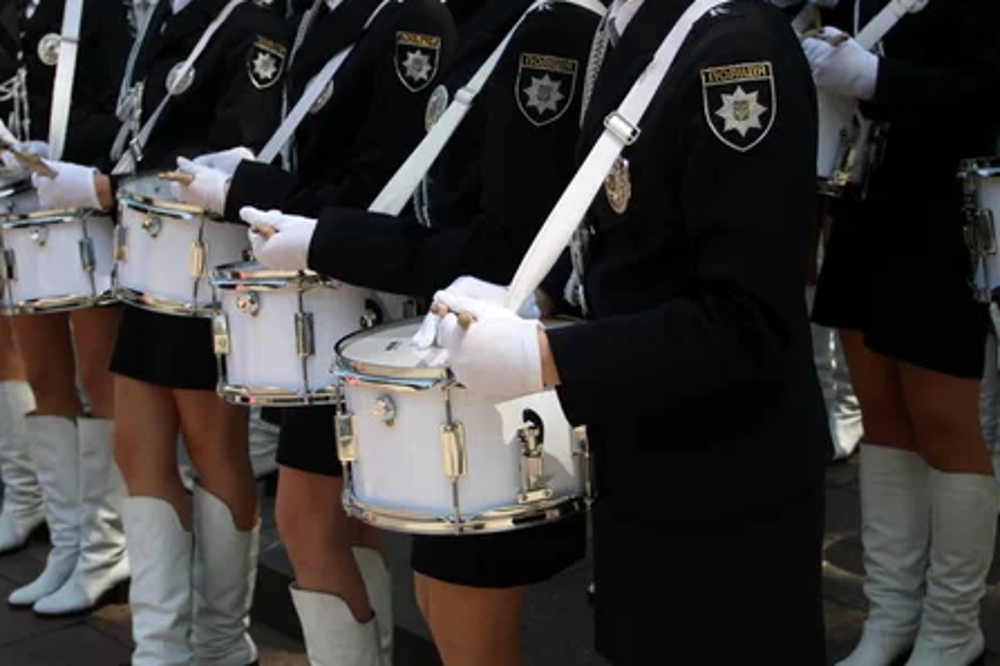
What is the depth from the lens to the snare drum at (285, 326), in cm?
336.5
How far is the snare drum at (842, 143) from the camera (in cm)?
374.0
